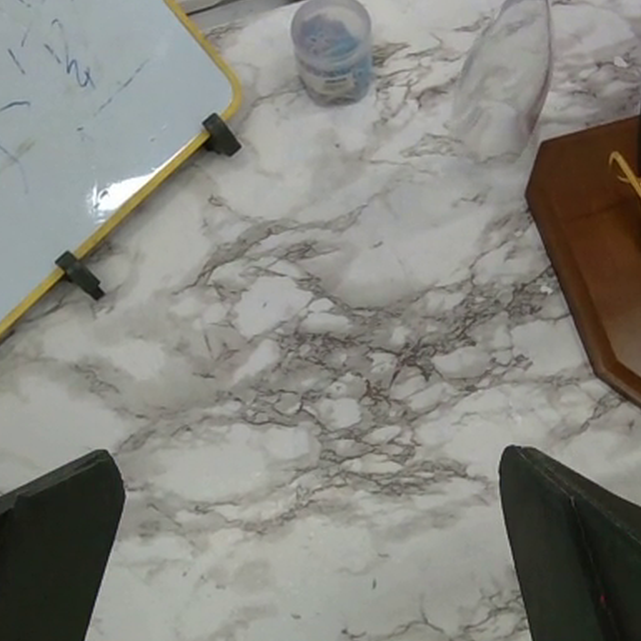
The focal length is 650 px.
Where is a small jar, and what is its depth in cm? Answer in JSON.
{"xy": [332, 24], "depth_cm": 47.5}
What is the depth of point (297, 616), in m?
0.429
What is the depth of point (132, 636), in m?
0.430
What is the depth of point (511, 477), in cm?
14.3
